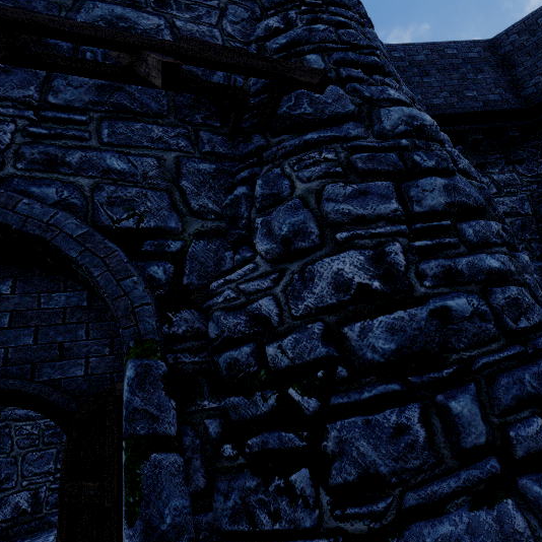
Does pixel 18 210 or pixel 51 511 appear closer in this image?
pixel 18 210

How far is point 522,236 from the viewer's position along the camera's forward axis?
289 inches

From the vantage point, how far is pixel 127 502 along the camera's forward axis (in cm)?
230

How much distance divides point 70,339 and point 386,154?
151 inches

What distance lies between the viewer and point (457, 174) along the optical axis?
138 inches

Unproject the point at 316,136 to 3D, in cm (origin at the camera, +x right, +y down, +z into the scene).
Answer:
(47, -141, 336)

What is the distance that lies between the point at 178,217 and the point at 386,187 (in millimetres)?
2069

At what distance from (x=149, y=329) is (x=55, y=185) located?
5.38 feet

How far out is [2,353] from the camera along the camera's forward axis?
3313mm

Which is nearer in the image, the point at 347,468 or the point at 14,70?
the point at 347,468

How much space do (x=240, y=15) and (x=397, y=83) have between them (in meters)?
2.57

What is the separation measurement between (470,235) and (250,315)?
2.18 m

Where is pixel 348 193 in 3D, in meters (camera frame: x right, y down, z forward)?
(0.70, -0.70, 2.90)

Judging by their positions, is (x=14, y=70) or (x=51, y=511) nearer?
(x=14, y=70)

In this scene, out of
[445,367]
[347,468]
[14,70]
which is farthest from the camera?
[14,70]

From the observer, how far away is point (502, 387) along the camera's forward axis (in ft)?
8.26

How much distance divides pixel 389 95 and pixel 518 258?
231 cm

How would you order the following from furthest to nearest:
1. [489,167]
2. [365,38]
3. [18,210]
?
[489,167]
[365,38]
[18,210]

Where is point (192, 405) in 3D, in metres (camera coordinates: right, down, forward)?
(-0.66, 1.13, 2.77)

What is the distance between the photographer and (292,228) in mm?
2834

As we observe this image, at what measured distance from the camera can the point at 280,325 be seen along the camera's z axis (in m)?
2.71

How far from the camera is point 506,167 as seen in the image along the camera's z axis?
798 centimetres

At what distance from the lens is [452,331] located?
257 cm
